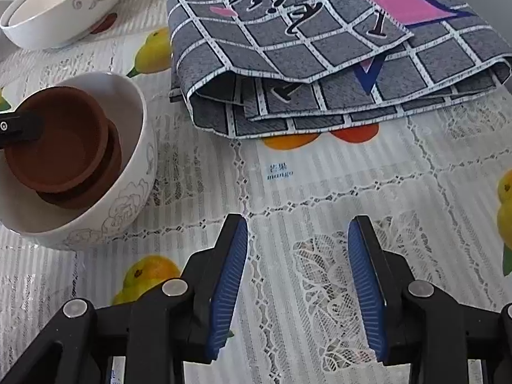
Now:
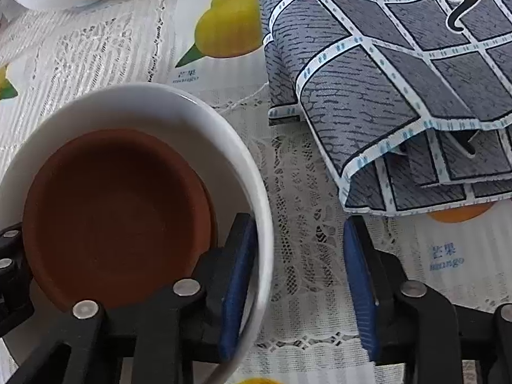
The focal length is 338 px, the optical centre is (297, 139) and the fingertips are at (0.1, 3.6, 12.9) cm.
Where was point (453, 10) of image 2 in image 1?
[293, 22]
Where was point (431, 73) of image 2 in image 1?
[258, 55]
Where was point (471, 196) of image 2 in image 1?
[292, 128]
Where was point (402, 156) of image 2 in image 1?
[241, 106]
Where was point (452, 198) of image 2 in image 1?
[276, 129]
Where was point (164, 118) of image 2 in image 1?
[97, 88]
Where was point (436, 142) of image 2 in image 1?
[263, 95]
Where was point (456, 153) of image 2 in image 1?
[275, 100]
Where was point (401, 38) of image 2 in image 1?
[244, 40]
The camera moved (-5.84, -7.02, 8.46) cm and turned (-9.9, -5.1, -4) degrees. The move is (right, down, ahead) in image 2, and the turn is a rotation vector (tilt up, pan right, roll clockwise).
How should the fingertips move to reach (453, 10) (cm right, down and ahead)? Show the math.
In image 1: (293, 22)
Lens distortion: too large to triangulate
Depth ≈ 16.4 cm
Right of the camera ≈ 8.6 cm
Down from the camera ≈ -7.2 cm
From the fingertips = (right, down, depth) − fingertips = (8.6, -7.2, 16.4) − (0.1, 3.6, 12.9) = (8.5, -10.8, 3.5) cm
Between the fingers? no
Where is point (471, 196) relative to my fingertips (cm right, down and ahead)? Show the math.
In image 1: (292, 128)
Lens distortion: too large to triangulate
Depth ≈ 13.4 cm
Right of the camera ≈ 7.7 cm
Down from the camera ≈ 2.5 cm
From the fingertips = (right, down, depth) − fingertips = (7.7, 2.5, 13.4) − (0.1, 3.6, 12.9) = (7.6, -1.1, 0.5) cm
Between the fingers? no
